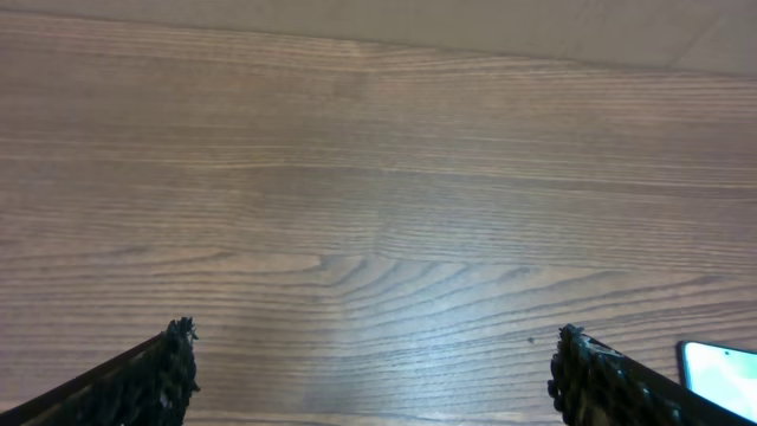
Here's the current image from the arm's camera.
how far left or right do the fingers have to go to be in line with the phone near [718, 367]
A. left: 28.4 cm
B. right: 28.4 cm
B
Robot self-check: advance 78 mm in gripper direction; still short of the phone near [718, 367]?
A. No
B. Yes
B
